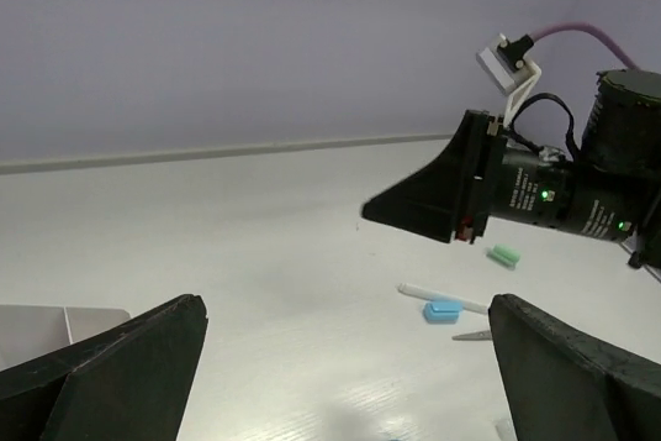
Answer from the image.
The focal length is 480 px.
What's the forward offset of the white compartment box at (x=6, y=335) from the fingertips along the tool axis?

3.9 in or so.

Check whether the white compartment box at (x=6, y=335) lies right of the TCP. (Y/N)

N

